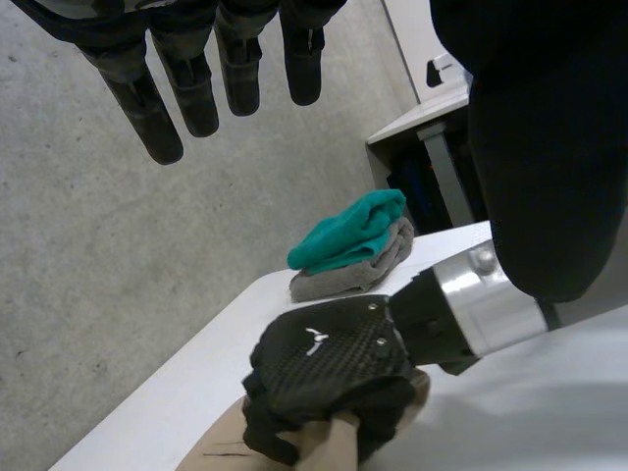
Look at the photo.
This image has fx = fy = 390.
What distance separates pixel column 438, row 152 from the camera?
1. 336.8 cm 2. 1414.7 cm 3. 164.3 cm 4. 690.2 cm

3

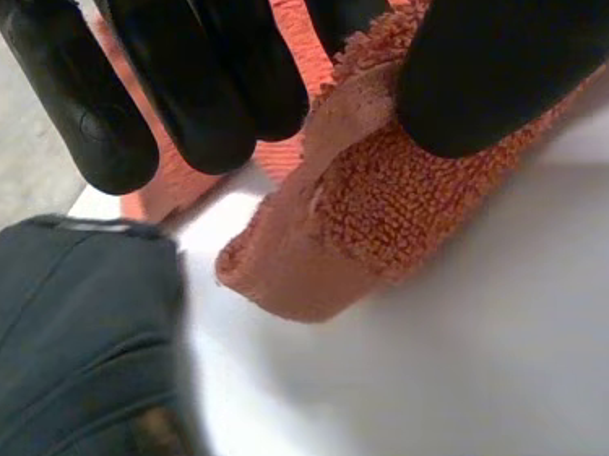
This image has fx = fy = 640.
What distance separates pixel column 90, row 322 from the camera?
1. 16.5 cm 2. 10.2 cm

1

